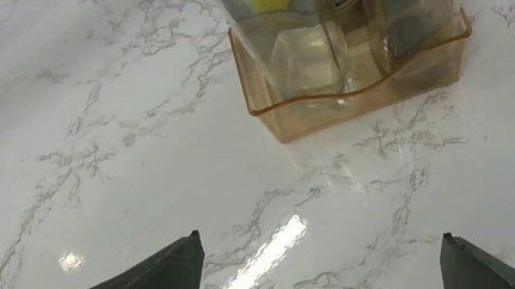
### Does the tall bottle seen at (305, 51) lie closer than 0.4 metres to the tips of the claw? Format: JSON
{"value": true}

